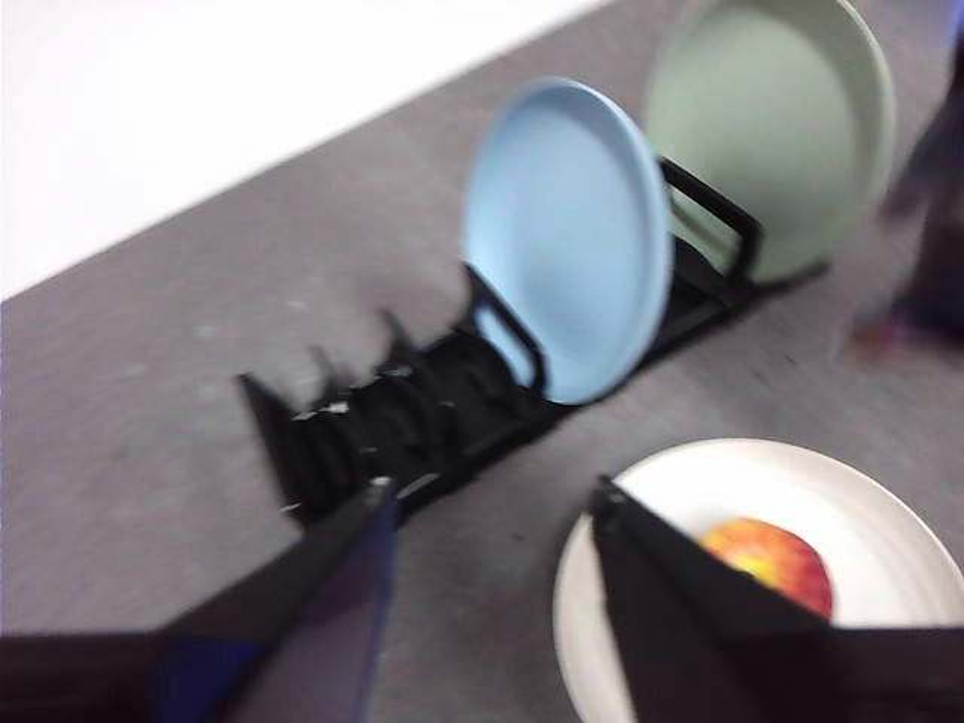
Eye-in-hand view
How far do I shift left or right to line up with the green plate at (771, 104)? Roughly is fine.
19 centimeters to the right, approximately.
how far is the apple away from the gripper tips
Roughly is fine.
About 24 centimeters.
Is the blue plate at (567, 217) left or right of the gripper, and by how much? Roughly is fine.
Something like 5 centimeters to the right.
How far past the fingertips, in the pointing direction, is the green plate at (771, 104)? Roughly is fine.
Approx. 38 centimeters.
Would the blue plate at (567, 217) remain out ahead of the end effector after it moves 20 centimeters forward?
yes
in the cam frame, jaws up or down toward the green plate at (771, 104)
Go up to aim at the green plate at (771, 104).
